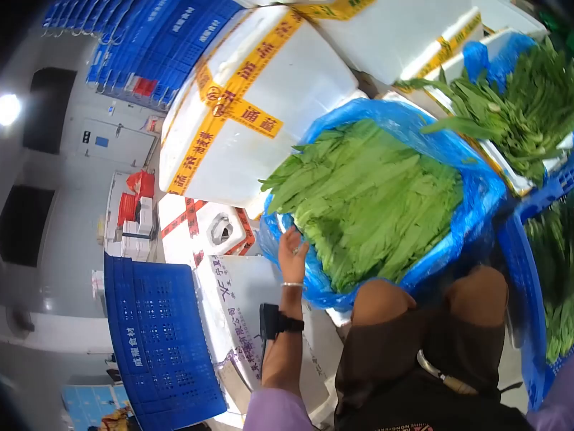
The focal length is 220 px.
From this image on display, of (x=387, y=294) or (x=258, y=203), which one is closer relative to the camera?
(x=387, y=294)

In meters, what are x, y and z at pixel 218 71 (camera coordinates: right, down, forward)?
(-0.164, -0.333, 0.416)

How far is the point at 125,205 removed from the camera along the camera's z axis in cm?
348.4

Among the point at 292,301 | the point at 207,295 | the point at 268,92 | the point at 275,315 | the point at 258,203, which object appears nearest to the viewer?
the point at 275,315

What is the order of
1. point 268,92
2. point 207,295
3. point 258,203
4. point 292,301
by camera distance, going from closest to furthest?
point 292,301 → point 268,92 → point 207,295 → point 258,203

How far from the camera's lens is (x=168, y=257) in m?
0.953

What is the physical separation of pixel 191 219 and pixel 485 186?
111.1 cm

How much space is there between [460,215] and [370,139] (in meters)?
0.300

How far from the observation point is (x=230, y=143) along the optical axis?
567 millimetres

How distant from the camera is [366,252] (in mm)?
537

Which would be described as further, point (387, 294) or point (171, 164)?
point (171, 164)

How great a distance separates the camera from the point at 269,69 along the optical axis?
44.0cm

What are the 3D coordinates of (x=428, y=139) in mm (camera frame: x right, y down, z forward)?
(335, -190, 430)

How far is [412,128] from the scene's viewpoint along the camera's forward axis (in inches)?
17.02

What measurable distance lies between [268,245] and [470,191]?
2.153 ft

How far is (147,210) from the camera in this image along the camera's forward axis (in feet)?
9.323

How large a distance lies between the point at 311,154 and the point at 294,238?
237mm

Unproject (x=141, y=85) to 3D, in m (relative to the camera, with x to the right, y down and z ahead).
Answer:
(-1.108, -0.989, 1.175)

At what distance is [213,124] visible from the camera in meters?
0.502

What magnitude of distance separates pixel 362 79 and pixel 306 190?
52.3 centimetres

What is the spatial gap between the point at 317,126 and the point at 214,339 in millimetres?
691

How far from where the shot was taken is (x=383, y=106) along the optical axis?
0.467 metres

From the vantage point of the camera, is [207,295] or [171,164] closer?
[171,164]
